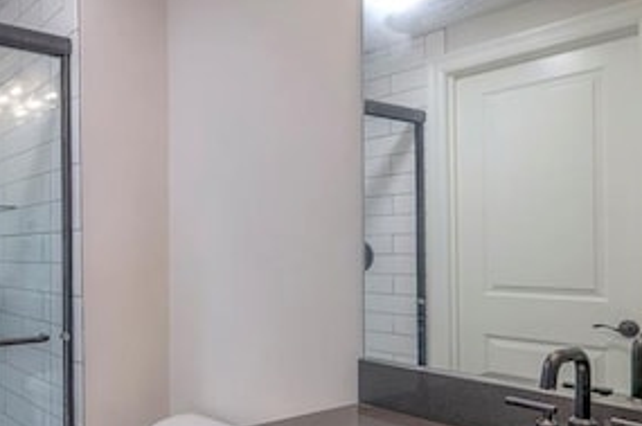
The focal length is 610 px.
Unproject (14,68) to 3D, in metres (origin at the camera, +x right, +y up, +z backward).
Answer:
(-1.06, 0.50, -1.97)

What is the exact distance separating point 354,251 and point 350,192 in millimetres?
140

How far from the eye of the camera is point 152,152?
1.98 meters

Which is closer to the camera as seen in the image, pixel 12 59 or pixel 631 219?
pixel 631 219

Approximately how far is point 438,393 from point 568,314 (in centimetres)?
29

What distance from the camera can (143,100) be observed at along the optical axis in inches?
77.4

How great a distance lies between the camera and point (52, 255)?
6.10ft

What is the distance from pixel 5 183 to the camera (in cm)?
202

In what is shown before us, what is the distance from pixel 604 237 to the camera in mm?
1185

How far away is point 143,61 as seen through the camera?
1974 millimetres

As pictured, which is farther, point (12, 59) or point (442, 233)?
point (12, 59)

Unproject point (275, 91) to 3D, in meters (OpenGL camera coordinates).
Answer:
(-0.13, 0.33, -1.69)

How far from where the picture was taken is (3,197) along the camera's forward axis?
2011 millimetres

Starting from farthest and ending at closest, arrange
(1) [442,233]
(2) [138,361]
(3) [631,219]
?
(2) [138,361]
(1) [442,233]
(3) [631,219]

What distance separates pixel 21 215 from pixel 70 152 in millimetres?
362

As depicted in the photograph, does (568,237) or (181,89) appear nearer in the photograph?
(568,237)

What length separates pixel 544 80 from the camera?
4.15 ft

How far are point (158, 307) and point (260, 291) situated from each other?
0.46 metres

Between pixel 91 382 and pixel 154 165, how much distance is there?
73 cm

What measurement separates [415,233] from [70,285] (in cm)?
106

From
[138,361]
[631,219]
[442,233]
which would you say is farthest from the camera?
[138,361]

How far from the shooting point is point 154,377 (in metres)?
1.93

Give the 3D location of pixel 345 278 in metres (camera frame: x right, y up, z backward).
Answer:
(0.05, -0.16, -1.52)
